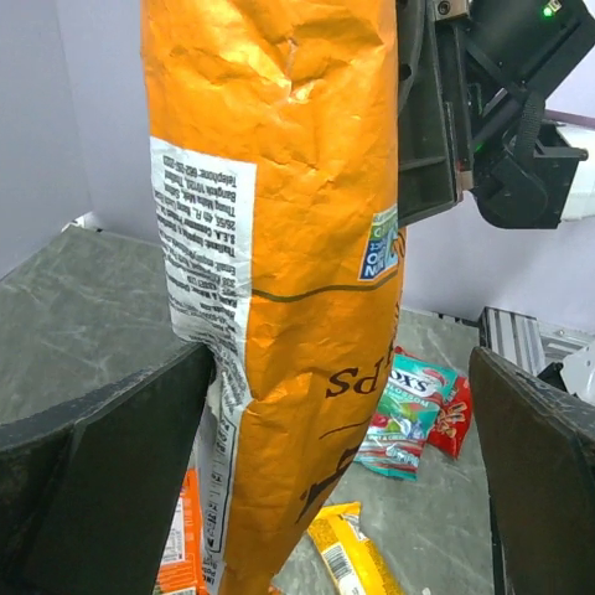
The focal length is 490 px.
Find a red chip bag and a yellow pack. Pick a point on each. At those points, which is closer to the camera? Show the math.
Red chip bag: at (453, 422), depth ≈ 61.9 cm
Yellow pack: at (272, 93), depth ≈ 9.7 cm
Comparison: 9.7 < 61.9
Answer: yellow pack
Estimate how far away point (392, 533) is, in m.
0.53
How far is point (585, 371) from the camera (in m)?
0.52
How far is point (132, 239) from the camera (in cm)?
80.6
